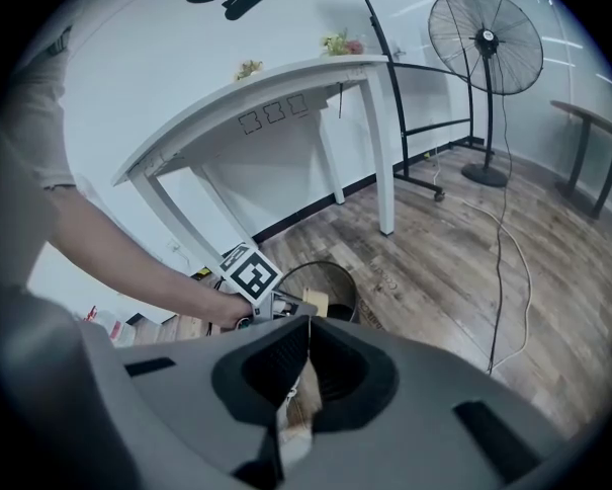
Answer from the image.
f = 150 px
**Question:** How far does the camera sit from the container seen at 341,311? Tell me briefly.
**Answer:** 54.9 cm from the camera.

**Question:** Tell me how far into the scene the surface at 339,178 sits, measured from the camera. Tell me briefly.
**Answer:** Estimated at 107.6 cm.

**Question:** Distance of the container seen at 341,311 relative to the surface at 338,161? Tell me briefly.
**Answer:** That's roughly 97.6 cm.

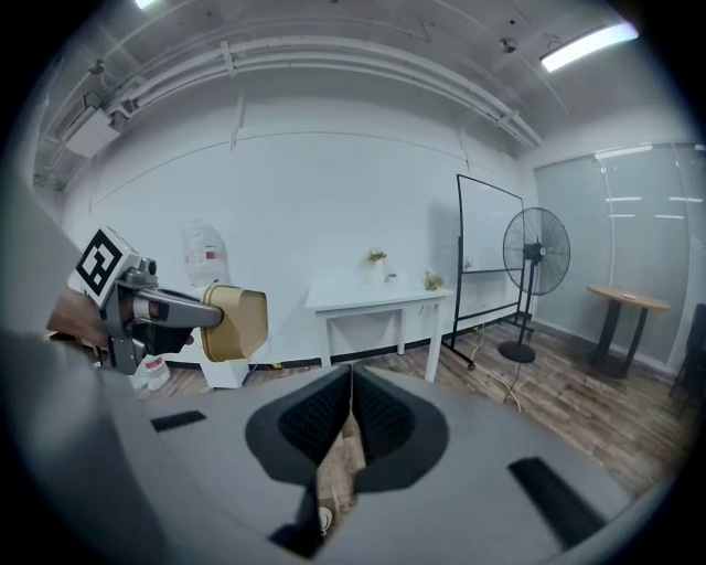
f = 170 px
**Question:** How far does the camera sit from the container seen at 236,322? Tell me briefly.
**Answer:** 18.7 cm from the camera.

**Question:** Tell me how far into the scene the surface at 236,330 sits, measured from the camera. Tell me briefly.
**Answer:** Estimated at 18.6 cm.

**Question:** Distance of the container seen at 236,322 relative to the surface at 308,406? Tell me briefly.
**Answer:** That's roughly 18.0 cm.

